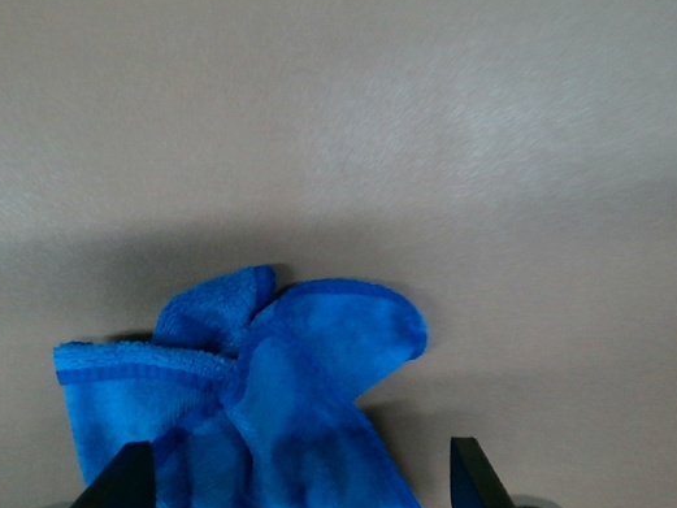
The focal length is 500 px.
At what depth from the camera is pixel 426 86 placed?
0.169 meters

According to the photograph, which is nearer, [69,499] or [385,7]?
[385,7]

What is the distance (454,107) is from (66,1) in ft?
0.439

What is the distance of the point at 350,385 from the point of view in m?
0.171

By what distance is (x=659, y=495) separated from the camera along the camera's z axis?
0.600 feet

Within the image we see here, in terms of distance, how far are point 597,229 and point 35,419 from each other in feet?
0.701

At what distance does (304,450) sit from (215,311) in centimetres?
5.4

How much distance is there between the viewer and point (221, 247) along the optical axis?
6.91 inches

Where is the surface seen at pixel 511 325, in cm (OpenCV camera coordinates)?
(6.1, 2.5, 17.7)

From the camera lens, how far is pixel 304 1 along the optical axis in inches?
6.55

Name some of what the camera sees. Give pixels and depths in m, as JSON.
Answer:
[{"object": "rag", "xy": [281, 393], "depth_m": 0.162}]

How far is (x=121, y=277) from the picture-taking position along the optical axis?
0.177 m

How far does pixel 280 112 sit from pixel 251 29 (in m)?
0.029

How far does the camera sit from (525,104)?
0.169m

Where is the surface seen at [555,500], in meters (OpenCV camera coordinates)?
(0.081, 0.092, 0.184)

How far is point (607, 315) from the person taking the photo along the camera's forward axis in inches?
6.94
